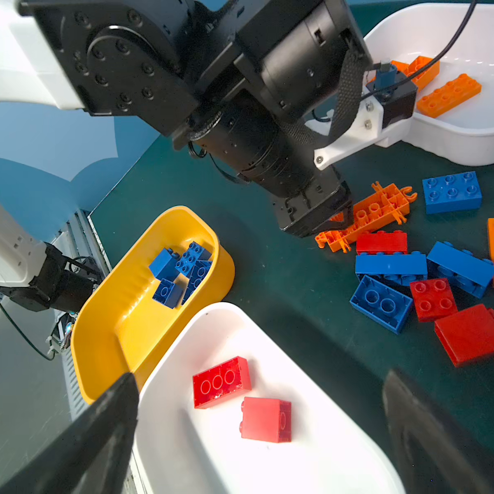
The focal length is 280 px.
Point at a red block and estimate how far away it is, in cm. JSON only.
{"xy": [224, 381], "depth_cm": 30.6}
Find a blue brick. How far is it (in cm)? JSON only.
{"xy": [377, 301], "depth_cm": 27.1}
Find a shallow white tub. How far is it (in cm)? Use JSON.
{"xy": [193, 453], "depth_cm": 29.9}
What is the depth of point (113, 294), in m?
0.437
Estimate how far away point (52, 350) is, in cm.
51.0
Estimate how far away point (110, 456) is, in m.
0.080
